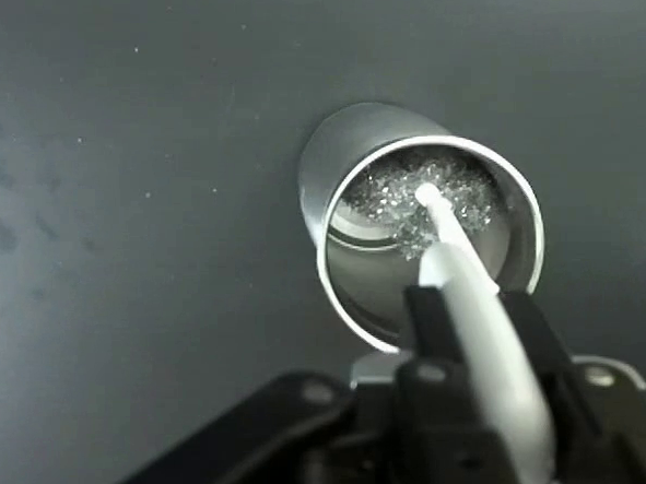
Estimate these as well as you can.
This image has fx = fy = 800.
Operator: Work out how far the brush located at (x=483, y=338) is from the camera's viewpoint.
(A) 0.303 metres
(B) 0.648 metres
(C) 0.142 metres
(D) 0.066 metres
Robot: (C) 0.142 metres
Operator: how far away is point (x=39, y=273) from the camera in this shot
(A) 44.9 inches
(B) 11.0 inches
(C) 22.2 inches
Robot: (C) 22.2 inches
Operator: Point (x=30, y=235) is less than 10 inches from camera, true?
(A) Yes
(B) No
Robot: (B) No
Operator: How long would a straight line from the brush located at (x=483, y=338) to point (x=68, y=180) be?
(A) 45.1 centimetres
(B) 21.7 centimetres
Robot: (A) 45.1 centimetres
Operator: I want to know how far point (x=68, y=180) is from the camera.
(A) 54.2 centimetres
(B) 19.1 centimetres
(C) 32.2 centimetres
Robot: (A) 54.2 centimetres
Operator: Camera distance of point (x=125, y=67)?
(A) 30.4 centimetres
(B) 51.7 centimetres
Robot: (B) 51.7 centimetres
